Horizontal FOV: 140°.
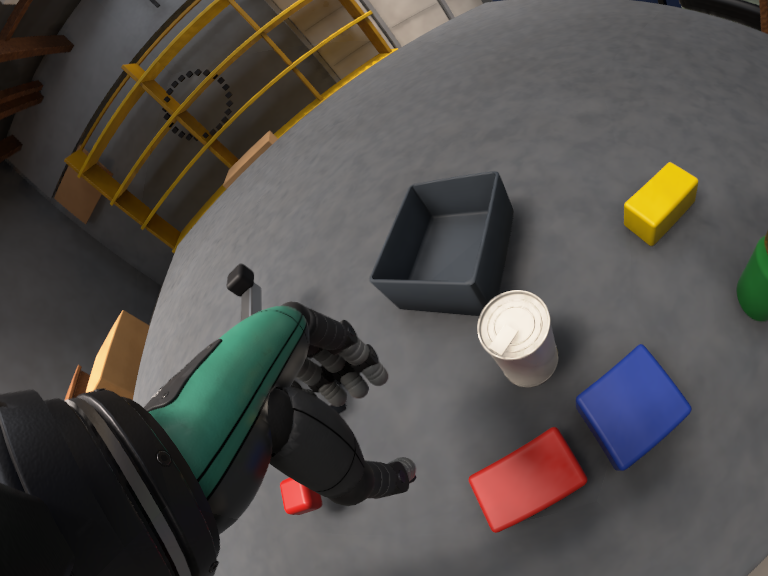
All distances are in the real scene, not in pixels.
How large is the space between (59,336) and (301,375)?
493.6cm

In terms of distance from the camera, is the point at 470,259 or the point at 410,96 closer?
the point at 470,259

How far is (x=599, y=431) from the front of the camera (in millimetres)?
192

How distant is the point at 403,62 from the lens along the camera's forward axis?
1.177 meters

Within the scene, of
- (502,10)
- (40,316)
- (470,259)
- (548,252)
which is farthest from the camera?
(40,316)

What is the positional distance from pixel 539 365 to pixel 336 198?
2.000ft

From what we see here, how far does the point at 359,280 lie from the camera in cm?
51.5

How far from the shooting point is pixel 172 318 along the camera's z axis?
104.3 cm

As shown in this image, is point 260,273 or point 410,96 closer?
point 260,273

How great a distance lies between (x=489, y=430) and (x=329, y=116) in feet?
4.446

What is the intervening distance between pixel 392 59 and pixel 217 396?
1.740 m

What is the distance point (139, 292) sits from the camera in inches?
173.40

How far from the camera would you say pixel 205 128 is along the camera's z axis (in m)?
3.338

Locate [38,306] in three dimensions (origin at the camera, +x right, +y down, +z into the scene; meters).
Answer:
(-4.672, 0.250, 2.394)

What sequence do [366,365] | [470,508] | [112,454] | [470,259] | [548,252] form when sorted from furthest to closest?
[470,259]
[548,252]
[470,508]
[366,365]
[112,454]

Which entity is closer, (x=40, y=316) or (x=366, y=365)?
(x=366, y=365)

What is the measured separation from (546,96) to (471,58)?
1.552 ft

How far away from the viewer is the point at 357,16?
2.813 meters

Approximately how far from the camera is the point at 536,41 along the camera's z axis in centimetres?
67.2

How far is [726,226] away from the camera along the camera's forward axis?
8.16 inches

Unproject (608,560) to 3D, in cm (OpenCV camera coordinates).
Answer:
(19.2, 23.3, 14.6)

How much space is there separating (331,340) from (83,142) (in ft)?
17.320

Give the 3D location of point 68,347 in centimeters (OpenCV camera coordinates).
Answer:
(-421.3, 79.4, 264.0)
